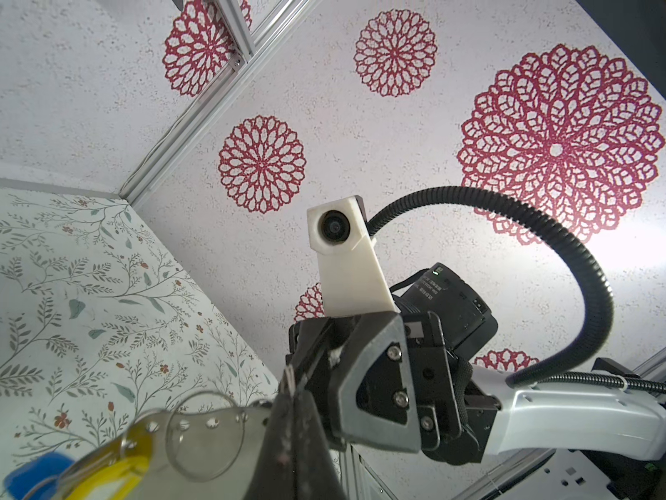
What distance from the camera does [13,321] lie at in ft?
0.788

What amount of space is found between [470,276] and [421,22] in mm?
522

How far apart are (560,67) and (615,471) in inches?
25.67

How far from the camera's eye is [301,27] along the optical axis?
613mm

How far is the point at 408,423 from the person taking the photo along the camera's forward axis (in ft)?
0.492

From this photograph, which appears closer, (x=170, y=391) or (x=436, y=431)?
(x=436, y=431)

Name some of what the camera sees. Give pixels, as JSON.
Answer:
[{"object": "yellow tag", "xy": [112, 468]}]

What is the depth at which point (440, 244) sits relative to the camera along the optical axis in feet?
2.188

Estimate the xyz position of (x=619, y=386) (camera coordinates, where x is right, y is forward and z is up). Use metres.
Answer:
(0.285, 0.331, -0.129)

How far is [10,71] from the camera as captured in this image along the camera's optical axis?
0.938 feet

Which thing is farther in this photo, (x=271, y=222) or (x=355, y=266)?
(x=271, y=222)

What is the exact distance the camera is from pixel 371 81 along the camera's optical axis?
0.630 m

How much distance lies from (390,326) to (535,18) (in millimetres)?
761

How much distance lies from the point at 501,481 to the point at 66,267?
0.937 m

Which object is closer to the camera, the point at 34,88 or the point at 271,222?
the point at 34,88

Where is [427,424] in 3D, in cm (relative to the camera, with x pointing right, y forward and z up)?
(4.9, 16.2, -8.9)

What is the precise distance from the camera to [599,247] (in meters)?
0.675

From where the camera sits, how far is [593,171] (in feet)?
2.163
